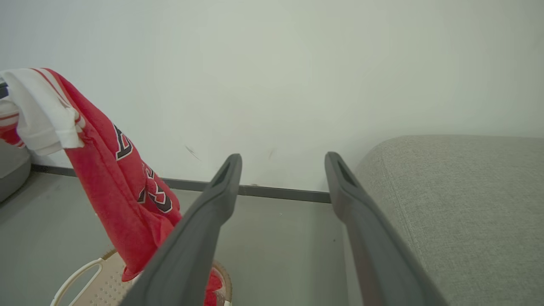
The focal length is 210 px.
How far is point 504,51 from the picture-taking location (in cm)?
33.8

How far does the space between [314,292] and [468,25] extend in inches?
23.17

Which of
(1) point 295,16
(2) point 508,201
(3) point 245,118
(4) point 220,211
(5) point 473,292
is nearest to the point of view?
(4) point 220,211

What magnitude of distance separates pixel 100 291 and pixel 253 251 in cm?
32.8

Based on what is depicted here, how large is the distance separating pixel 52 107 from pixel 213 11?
34.0cm

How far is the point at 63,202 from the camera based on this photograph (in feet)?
2.433

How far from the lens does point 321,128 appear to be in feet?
1.659

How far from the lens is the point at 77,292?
48.4 cm

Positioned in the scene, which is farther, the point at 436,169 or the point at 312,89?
the point at 312,89

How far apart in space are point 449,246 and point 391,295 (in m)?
0.207

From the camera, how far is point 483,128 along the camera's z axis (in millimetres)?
424

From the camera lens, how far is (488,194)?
0.729ft

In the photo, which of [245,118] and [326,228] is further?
[326,228]

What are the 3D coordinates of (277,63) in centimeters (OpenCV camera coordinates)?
(1.1, -18.4, 43.5)

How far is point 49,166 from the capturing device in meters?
0.874

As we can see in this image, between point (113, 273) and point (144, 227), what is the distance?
0.310 meters

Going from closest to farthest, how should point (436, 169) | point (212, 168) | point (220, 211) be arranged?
point (220, 211), point (436, 169), point (212, 168)

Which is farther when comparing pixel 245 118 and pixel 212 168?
pixel 212 168

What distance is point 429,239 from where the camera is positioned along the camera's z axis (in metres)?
0.209

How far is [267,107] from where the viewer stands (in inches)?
19.73

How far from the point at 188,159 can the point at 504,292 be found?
0.689 m

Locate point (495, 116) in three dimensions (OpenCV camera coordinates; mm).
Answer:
(447, -72, 404)

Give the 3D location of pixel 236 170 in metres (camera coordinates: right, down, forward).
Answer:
(-0.016, 0.008, 0.097)
